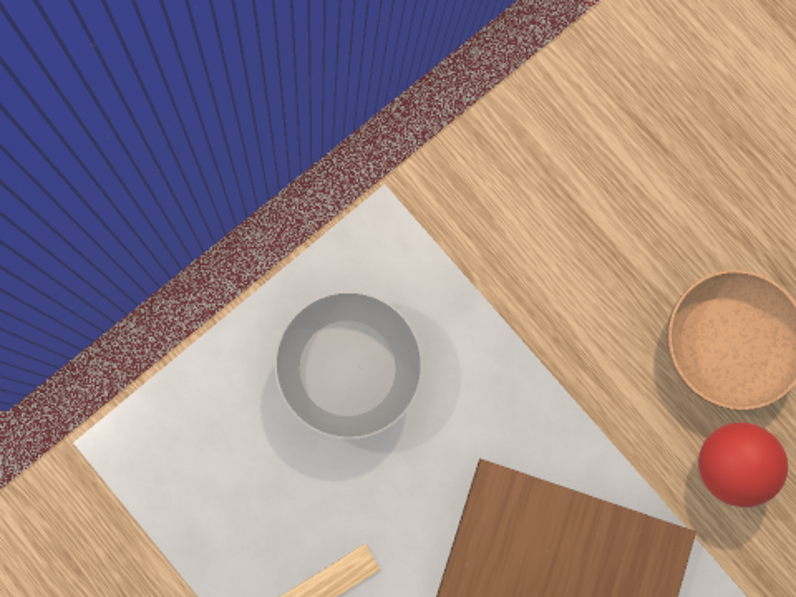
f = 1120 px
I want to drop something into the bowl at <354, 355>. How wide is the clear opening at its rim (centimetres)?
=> around 9.6 cm
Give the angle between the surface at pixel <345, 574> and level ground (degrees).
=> around 0°
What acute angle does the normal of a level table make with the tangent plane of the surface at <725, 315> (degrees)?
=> around 90°
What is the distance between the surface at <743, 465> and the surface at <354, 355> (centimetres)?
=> around 26.6 cm
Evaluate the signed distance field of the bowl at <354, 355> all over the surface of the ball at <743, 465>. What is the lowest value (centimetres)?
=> around 19.5 cm
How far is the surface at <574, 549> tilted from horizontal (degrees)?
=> around 0°
